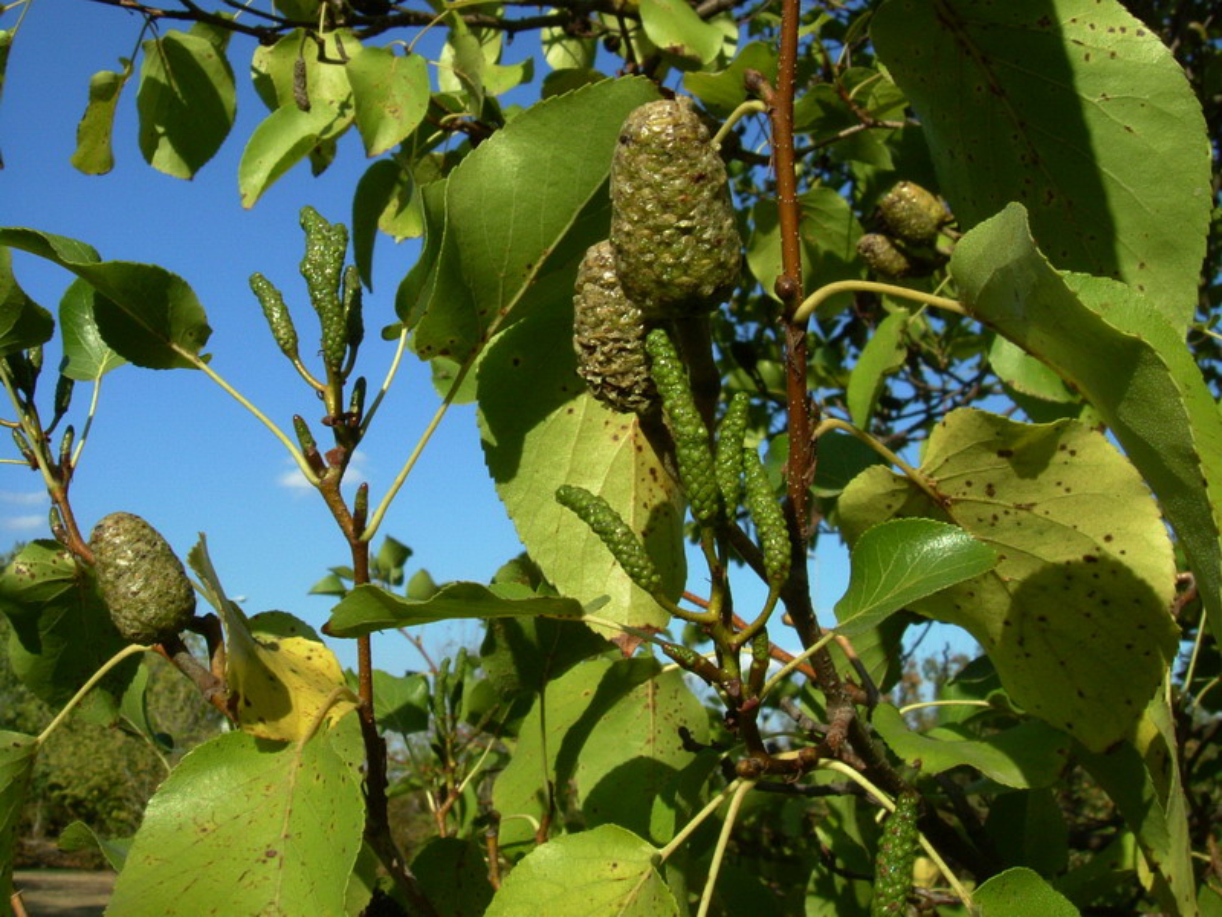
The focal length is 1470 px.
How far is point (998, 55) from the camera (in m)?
0.178
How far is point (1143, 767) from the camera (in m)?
0.182
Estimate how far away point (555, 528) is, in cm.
18.0
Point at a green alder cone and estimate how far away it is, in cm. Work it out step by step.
Pixel: (672, 213)
Edges: (659, 101), (683, 317)
Apparent span = sqrt((683 - 659)^2 + (317 - 101)^2) = 217 px
True span ≈ 2.1 cm
Depth = focal length * true span / apparent span = 1470 * 2.1 / 217 = 14.2 cm
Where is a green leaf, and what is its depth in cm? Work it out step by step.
Pixel: (1047, 563)
Edges: (943, 419), (1147, 700)
Apparent span = sqrt((1147 - 943)^2 + (700 - 419)^2) = 347 px
True span ≈ 4.0 cm
Depth = focal length * true span / apparent span = 1470 * 4.0 / 347 = 16.9 cm
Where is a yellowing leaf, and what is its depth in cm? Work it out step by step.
Pixel: (274, 667)
Edges: (190, 554), (316, 728)
Apparent span = sqrt((316 - 190)^2 + (728 - 554)^2) = 215 px
True span ≈ 2.6 cm
Depth = focal length * true span / apparent span = 1470 * 2.6 / 215 = 17.8 cm
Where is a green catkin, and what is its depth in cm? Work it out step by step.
Pixel: (685, 428)
Edges: (656, 329), (712, 523)
Apparent span = sqrt((712 - 656)^2 + (523 - 329)^2) = 202 px
True span ≈ 1.9 cm
Depth = focal length * true span / apparent span = 1470 * 1.9 / 202 = 13.8 cm
